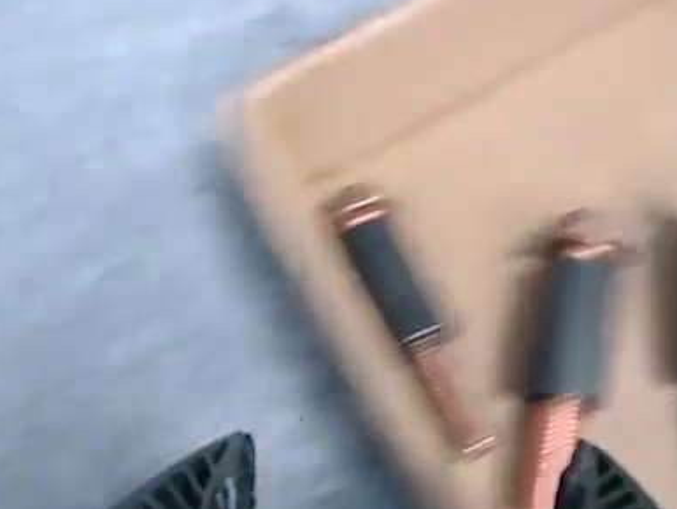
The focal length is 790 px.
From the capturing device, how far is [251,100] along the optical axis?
0.191m

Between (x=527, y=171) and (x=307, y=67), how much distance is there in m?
0.064

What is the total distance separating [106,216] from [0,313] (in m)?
0.042

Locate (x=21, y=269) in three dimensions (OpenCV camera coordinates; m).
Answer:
(-0.095, 0.005, 0.237)

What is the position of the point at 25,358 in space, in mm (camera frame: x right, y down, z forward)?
(-89, 29, 221)

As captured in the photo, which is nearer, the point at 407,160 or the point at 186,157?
the point at 407,160

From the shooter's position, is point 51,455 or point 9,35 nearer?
point 51,455

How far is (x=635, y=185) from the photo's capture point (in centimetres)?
20.2

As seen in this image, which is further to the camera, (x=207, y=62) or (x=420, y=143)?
(x=207, y=62)

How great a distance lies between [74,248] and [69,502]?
76mm

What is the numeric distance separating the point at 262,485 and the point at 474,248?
0.080 m

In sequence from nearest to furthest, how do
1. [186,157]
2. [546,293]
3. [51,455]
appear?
1. [546,293]
2. [51,455]
3. [186,157]

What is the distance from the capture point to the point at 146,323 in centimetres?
21.8

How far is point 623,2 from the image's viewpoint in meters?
0.217

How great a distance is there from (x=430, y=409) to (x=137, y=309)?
0.090m

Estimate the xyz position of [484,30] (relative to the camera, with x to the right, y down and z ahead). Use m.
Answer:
(0.037, -0.056, 0.204)

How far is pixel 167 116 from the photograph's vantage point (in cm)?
25.2

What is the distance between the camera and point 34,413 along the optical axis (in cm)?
21.2

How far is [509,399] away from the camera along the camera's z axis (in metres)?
0.183

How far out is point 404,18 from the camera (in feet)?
0.633

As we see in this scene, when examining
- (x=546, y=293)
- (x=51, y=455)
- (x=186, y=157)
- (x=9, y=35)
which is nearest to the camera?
(x=546, y=293)

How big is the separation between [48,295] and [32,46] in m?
0.101

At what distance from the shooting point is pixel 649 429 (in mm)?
173
